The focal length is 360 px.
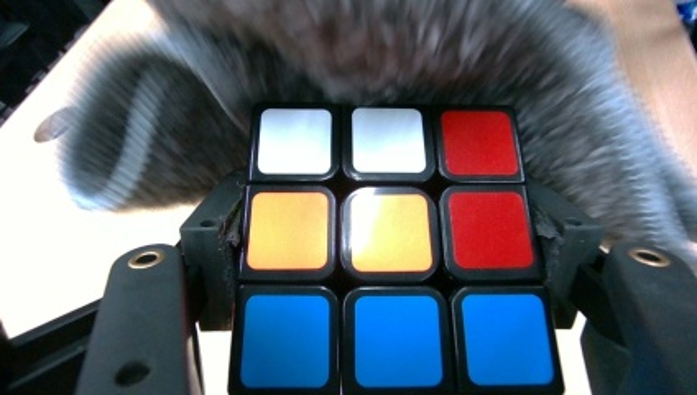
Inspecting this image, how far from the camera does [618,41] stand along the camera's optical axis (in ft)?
0.747

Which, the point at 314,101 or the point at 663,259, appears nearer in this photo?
the point at 663,259

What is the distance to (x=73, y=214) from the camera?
27.3 centimetres

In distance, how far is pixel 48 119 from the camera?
1.195ft

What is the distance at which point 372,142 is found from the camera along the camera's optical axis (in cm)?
8.5

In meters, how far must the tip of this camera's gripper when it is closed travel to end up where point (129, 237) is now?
0.211

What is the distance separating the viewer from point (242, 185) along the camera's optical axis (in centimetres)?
9.0

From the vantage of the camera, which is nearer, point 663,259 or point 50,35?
point 663,259

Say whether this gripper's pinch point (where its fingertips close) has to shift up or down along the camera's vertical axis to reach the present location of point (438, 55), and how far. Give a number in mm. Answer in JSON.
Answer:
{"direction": "up", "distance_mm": 37}

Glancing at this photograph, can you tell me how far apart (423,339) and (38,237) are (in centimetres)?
32.1

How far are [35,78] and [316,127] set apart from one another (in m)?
2.183

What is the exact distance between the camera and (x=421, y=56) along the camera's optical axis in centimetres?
8.9

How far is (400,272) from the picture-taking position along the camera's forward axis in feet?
0.246

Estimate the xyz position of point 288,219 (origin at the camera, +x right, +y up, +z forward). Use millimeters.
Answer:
(-13, -5, 80)

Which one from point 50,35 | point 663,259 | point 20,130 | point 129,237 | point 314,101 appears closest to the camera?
point 663,259

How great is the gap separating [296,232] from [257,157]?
2.1 centimetres

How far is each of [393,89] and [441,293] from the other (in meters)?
0.051

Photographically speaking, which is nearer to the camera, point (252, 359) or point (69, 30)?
point (252, 359)

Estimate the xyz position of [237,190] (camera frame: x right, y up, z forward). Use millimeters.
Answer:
(-27, 2, 88)

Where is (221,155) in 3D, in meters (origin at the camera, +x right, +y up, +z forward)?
(-0.041, 0.014, 0.115)

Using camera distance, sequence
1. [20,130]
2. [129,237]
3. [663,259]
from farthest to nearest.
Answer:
[20,130] > [129,237] > [663,259]

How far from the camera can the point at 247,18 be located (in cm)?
8.5

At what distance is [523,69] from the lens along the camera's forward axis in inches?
3.61

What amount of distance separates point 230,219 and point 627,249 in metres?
0.080

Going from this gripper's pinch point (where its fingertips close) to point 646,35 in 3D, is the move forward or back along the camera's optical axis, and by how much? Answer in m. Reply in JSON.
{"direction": "forward", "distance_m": 0.113}

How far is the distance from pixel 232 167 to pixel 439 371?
3.48 inches

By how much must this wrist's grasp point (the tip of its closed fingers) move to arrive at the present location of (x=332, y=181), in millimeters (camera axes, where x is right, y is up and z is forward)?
(-14, 6, -28)
